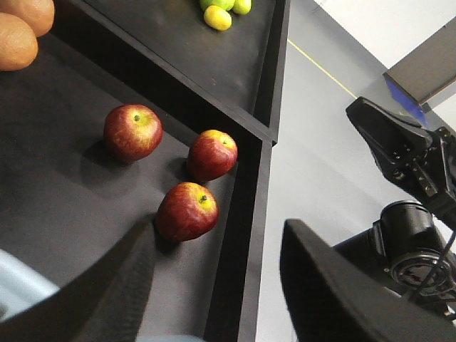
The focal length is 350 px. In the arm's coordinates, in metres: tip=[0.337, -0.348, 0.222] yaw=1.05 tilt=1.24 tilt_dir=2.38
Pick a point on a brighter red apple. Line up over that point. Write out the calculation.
Brighter red apple: pixel (133, 130)
Spot straight below the gripper: below the picture
Gap right in the picture ≈ 0.027 m
Gap up in the picture ≈ 0.295 m
Picture right, in the arm's axes = (cos(yaw), sin(yaw)) = (cos(1.05), sin(1.05)) = (0.498, 0.867)
Picture up, in the arm's axes = (-sin(yaw), cos(yaw)) = (-0.867, 0.498)
Move = gap right × picture right + gap up × picture up = 0.027 × (0.498, 0.867) + 0.295 × (-0.867, 0.498) = (-0.242, 0.170) m
Target = tip + move = (0.337, -0.348) + (-0.242, 0.170) = (0.095, -0.178) m
Distance to move = √((-0.242)² + 0.170²) = 0.296 m
Lined up before moving (within 0.02 m)? 0.296 ≥ 0.02, so no
